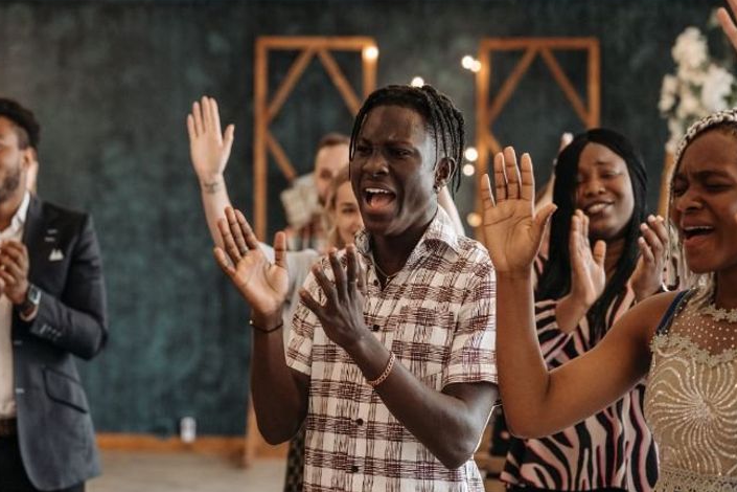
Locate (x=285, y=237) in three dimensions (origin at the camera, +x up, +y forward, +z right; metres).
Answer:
(0.02, 2.63, -0.15)

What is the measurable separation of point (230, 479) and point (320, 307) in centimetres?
706

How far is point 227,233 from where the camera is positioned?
8.20ft

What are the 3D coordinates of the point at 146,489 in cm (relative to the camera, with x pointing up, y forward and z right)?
(-143, 869, -131)

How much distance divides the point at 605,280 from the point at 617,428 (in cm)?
37

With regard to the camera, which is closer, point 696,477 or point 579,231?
point 696,477

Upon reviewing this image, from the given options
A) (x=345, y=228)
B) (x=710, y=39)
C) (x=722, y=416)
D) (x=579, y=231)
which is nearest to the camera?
(x=722, y=416)

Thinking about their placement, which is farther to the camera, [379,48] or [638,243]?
[379,48]

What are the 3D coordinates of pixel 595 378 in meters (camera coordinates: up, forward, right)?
(-0.20, 2.26, 0.34)

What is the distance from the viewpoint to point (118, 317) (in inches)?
404

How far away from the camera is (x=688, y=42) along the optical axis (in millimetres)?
8089

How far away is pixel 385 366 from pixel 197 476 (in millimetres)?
7150

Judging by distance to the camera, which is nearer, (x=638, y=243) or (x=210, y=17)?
(x=638, y=243)

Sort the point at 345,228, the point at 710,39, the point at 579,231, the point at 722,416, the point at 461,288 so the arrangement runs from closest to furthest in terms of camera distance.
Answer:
the point at 722,416 → the point at 461,288 → the point at 579,231 → the point at 345,228 → the point at 710,39

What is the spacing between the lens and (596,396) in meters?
2.26

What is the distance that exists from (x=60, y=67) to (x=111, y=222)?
1128mm

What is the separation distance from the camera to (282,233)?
256 cm

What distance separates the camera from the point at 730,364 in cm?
208

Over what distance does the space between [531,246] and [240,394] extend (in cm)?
819

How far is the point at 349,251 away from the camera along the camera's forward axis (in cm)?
223

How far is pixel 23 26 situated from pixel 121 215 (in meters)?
1.48

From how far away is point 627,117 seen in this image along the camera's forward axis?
999cm

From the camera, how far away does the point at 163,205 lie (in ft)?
33.6
